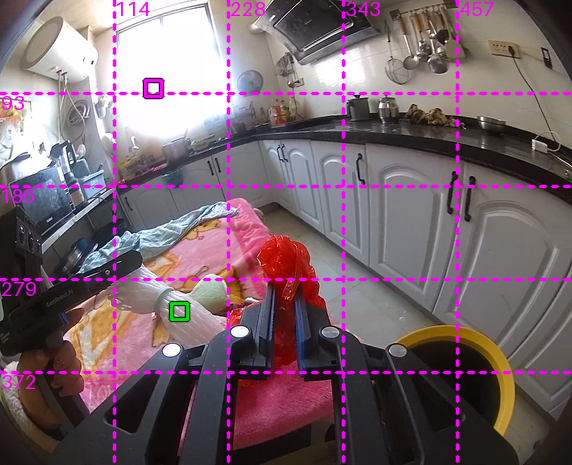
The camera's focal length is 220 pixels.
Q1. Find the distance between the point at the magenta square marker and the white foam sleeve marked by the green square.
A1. Approx. 2.410 m

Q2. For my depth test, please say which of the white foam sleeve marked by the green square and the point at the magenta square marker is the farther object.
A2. The point at the magenta square marker

